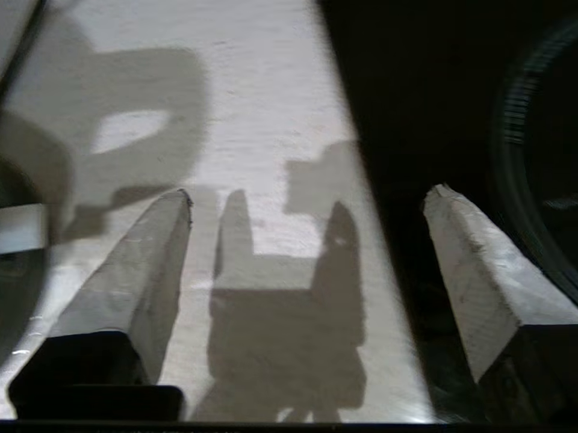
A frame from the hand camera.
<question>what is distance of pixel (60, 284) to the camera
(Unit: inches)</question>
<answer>Approximately 7.1 in.</answer>
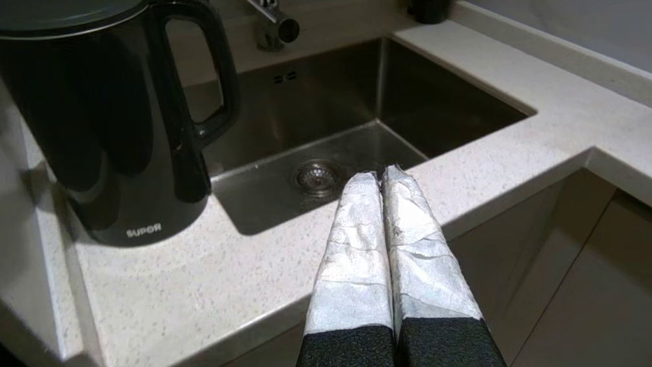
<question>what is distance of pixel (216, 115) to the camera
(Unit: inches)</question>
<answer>Approximately 18.4 in.</answer>
